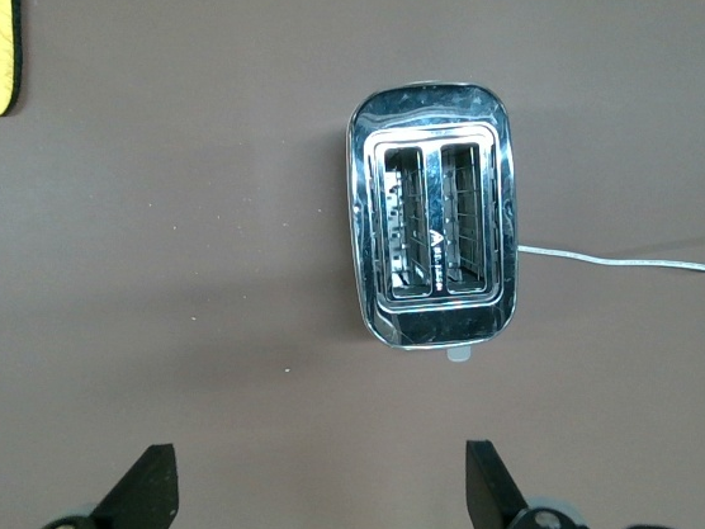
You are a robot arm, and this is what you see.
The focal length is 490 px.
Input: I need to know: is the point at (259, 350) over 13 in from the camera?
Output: Yes.
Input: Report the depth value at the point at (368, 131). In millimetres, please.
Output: 444 mm.
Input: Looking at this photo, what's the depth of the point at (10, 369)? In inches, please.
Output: 26 in.
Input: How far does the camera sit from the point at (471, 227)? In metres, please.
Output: 0.49 m.
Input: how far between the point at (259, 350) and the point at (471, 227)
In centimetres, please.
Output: 33 cm.
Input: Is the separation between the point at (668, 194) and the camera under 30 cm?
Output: No.
